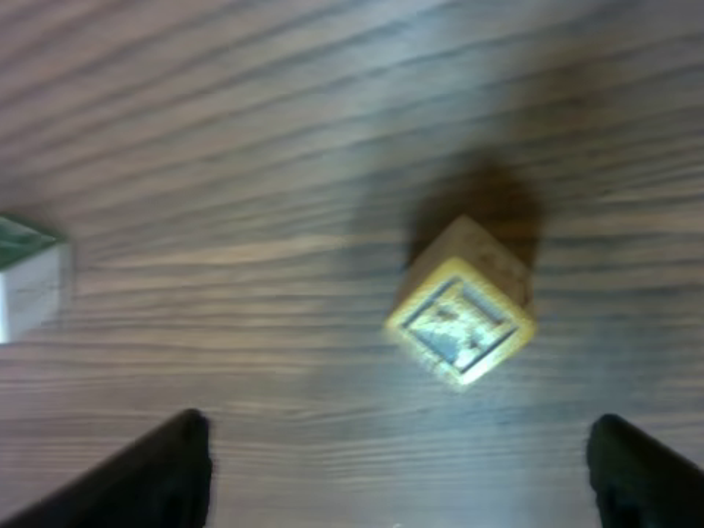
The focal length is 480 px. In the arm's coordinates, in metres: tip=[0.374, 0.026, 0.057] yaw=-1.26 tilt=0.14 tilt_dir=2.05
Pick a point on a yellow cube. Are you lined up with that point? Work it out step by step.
Yellow cube: at (461, 321)
Spot straight below the gripper: (431, 335)
Gap right in the image ≈ 0.007 m
Gap up in the image ≈ 0.005 m
Image right, in the arm's axes = (cos(yaw), sin(yaw)) = (cos(-1.26), sin(-1.26)) = (0.306, -0.952)
Image up, in the arm's axes = (-sin(yaw), cos(yaw)) = (0.952, 0.306)
Move = gap right × image right + gap up × image up = 0.007 × (0.306, -0.952) + 0.005 × (0.952, 0.306) = (0.007, -0.005) m
Target = tip + move = (0.374, 0.026) + (0.007, -0.005) = (0.381, 0.021) m
Length of the move = √(0.007² + (-0.005)²) = 0.009 m
Lined up (within 0.02 m)? 0.009 < 0.02, so yes
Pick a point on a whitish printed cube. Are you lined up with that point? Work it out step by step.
Whitish printed cube: at (8, 255)
Spot straight below the gripper: (431, 335)
Gap right in the image ≈ -0.146 m
Gap up in the image ≈ 0.005 m
Image right, in the arm's axes = (cos(yaw), sin(yaw)) = (cos(-1.26), sin(-1.26)) = (0.306, -0.952)
Image up, in the arm's axes = (-sin(yaw), cos(yaw)) = (0.952, 0.306)
Move = gap right × image right + gap up × image up = -0.146 × (0.306, -0.952) + 0.005 × (0.952, 0.306) = (-0.040, 0.141) m
Target = tip + move = (0.374, 0.026) + (-0.040, 0.141) = (0.334, 0.167) m
Length of the move = √((-0.040)² + 0.141²) = 0.147 m
Lined up (within 0.02 m)? 0.147 ≥ 0.02, so no
